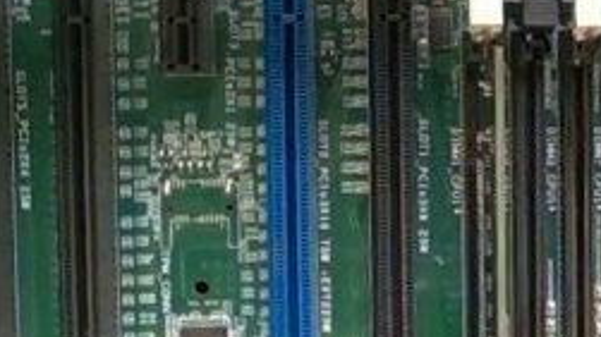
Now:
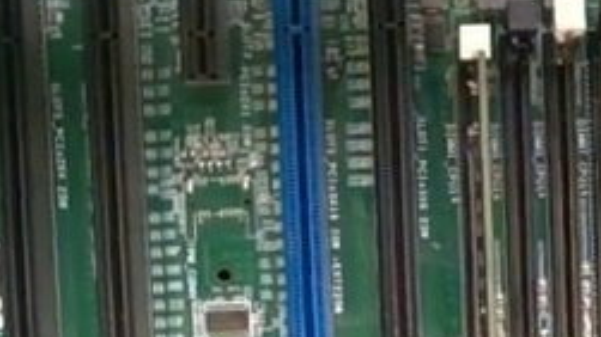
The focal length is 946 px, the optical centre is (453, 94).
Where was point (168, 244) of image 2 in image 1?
[141, 252]
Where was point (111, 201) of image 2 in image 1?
[78, 203]
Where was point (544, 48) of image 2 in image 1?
[561, 48]
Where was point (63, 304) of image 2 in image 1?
[22, 315]
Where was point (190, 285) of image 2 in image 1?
[164, 298]
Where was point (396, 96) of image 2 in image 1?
[397, 95]
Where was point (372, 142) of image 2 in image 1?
[369, 145]
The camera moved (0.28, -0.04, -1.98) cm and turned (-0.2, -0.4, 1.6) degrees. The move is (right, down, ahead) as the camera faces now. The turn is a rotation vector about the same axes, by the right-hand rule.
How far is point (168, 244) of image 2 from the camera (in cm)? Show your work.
Same point in image 1: (141, 252)
Lens distortion: small
Without the rotation = (141, 252) rotated by (0.2, 0.4, -1.6) degrees = (153, 257)
Disparity in x = 153 - 168 = -15 px
Pixels from centre = 153 - 453 = -300 px
Depth = (focal length · move right - pixels from centre · move ahead) / disparity = (946 · 0.28 - (-300) · (-1.98)) / (-15) = (264.88 - 594) / (-15) = -329.12 / (-15) = 21.9 cm
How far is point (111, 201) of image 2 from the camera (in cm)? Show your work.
Same point in image 1: (78, 203)
Lens distortion: small
Without the rotation = (78, 203) rotated by (0.2, 0.4, -1.6) degrees = (89, 210)
Disparity in x = 89 - 111 = -22 px
Pixels from centre = 89 - 453 = -364 px
Depth = (focal length · move right - pixels from centre · move ahead) / disparity = (946 · 0.28 - (-364) · (-1.98)) / (-22) = (264.88 - 720.72) / (-22) = -455.84 / (-22) = 20.7 cm
